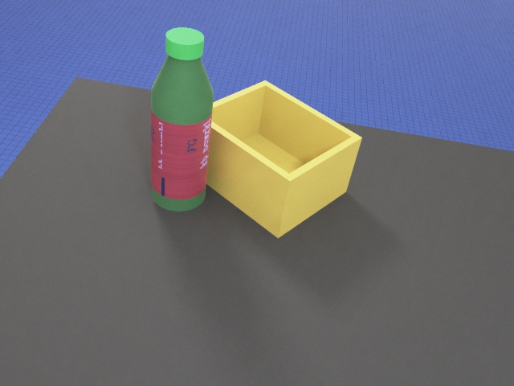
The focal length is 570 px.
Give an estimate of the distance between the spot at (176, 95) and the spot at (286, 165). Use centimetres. 17.7
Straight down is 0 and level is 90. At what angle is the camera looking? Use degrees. 50
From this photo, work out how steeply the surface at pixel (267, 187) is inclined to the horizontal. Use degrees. 90
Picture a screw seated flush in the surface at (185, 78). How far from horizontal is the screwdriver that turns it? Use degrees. 22
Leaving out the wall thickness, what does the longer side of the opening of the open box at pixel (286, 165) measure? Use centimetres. 11.4
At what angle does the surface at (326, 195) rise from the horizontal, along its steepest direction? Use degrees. 90
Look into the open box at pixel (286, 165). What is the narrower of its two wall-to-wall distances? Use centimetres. 9.2
